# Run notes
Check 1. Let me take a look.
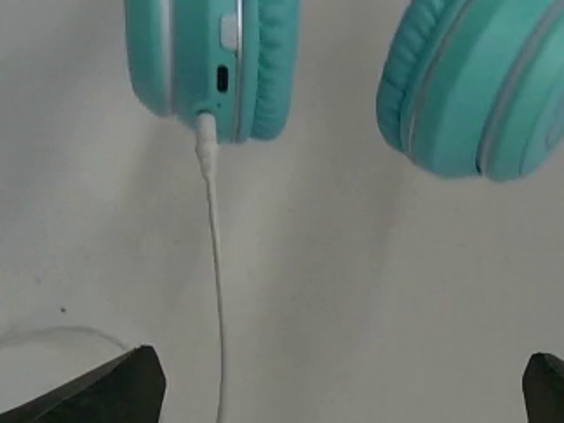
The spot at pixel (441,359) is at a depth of 0.53 m.
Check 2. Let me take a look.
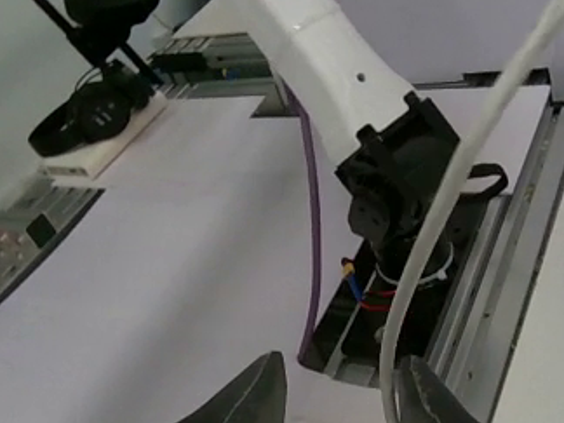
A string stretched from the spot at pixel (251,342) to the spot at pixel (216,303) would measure 0.07 m.
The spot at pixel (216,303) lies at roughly 0.63 m from the camera.
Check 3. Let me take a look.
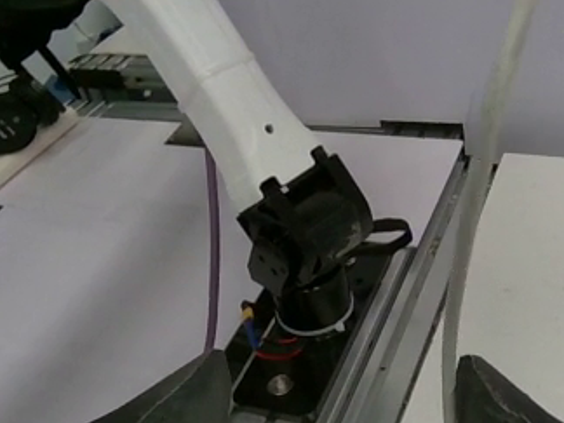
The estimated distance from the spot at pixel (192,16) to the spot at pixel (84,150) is 0.50 m.
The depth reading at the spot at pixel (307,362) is 0.53 m.
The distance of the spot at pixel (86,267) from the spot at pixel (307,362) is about 0.29 m.
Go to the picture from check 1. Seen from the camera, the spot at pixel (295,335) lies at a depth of 0.47 m.
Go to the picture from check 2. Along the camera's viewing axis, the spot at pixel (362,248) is 0.61 m out.
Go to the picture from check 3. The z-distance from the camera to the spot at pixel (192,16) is 0.47 m.
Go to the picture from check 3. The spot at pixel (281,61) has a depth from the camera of 0.83 m.
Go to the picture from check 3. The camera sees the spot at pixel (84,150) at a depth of 0.92 m.
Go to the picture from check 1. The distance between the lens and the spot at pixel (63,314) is 0.40 m.
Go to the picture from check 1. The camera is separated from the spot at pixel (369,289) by 0.52 m.
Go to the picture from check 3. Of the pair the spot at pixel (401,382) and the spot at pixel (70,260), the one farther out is the spot at pixel (70,260).
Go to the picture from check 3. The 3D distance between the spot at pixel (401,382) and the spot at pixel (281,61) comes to 0.45 m.
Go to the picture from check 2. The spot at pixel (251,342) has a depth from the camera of 0.58 m.
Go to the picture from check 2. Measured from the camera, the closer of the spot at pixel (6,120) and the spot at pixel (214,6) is the spot at pixel (214,6).
